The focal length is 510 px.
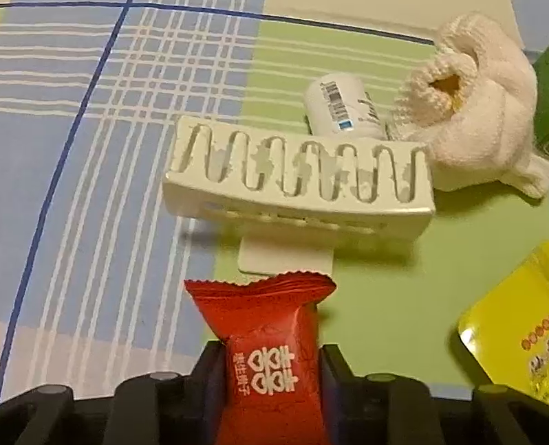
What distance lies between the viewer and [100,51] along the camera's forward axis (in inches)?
9.22

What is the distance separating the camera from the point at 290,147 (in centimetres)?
16.3

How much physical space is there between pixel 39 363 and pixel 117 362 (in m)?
0.030

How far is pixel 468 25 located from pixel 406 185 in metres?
0.082

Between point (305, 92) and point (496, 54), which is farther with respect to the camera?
point (305, 92)

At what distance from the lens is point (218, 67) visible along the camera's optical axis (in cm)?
23.3

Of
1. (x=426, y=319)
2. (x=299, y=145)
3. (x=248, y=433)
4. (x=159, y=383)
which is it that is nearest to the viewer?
(x=159, y=383)

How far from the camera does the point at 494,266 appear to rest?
196 millimetres

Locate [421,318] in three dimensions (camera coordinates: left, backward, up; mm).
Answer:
(-55, -184, -36)

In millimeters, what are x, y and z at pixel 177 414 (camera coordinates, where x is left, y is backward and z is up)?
(20, -101, -40)

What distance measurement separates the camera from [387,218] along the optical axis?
6.19 inches

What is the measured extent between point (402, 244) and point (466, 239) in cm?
2.8

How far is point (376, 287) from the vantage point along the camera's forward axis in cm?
18.9

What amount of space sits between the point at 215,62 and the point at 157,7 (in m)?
0.053

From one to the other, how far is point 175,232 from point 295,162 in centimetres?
5.9

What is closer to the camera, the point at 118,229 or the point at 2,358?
the point at 2,358

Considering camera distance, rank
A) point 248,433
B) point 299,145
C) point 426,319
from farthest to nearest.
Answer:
point 426,319
point 299,145
point 248,433

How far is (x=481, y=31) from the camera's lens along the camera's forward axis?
0.590ft

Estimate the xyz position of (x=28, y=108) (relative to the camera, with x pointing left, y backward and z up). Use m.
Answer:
(0.115, -0.217, 0.054)

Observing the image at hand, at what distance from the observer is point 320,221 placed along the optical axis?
165mm

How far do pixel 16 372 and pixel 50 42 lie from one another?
16.5 centimetres

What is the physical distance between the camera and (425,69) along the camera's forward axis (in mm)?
191
